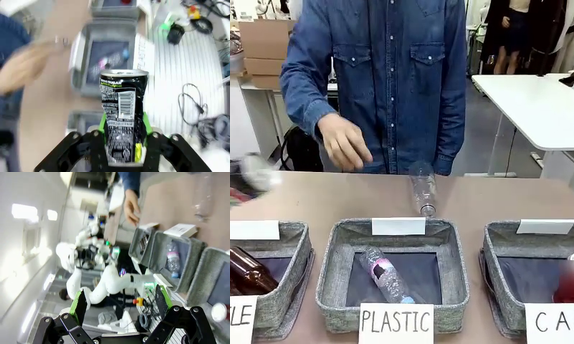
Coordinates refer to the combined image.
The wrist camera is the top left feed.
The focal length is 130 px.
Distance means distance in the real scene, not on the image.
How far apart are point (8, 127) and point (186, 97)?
2.395 metres

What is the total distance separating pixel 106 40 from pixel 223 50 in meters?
0.755

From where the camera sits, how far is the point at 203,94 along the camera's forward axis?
0.577 m

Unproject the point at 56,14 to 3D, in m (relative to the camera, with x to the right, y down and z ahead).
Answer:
(-0.357, -0.450, 0.652)

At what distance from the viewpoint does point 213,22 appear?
663 millimetres

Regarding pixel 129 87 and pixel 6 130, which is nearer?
pixel 129 87

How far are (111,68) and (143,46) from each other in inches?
6.32

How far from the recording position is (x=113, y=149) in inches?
5.23

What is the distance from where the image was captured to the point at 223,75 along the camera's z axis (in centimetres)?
58.3

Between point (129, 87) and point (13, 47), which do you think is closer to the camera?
point (129, 87)

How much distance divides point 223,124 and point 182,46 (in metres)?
0.494

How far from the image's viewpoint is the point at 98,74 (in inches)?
20.65

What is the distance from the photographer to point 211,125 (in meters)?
0.511

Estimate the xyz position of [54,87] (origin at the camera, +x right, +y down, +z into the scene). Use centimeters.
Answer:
(-27.1, -0.1, 54.5)

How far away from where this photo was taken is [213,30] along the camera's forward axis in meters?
0.655

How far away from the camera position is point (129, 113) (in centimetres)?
12.7

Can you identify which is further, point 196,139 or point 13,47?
point 13,47

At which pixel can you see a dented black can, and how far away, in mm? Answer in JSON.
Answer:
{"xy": [123, 114], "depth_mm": 128}
